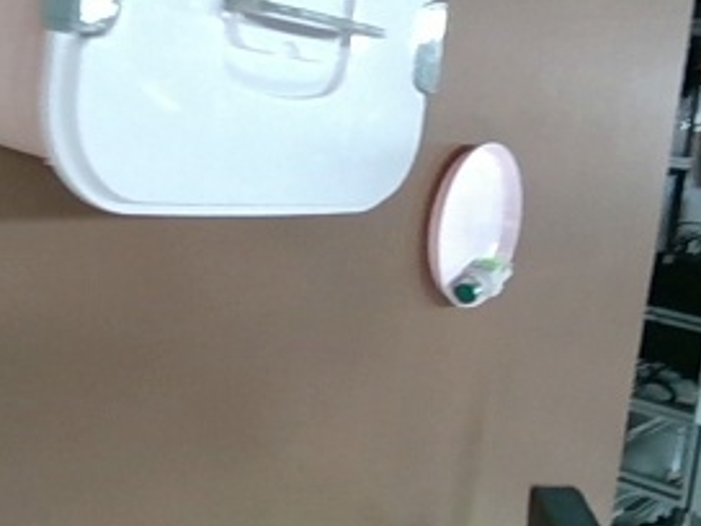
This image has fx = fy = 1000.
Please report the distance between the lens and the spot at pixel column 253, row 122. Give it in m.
About 0.563 meters.

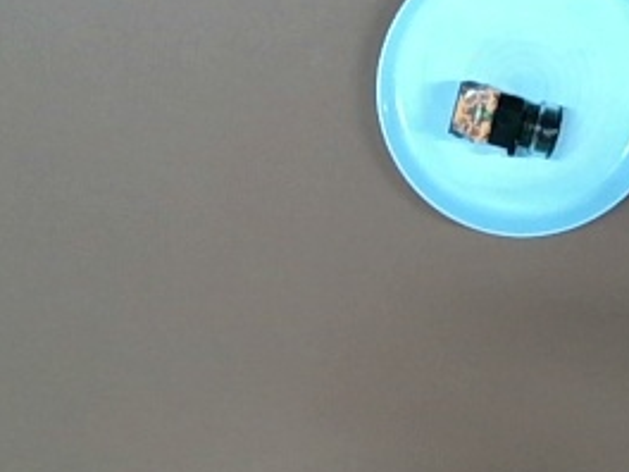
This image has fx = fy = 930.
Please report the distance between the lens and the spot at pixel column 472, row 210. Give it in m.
About 0.588 meters.

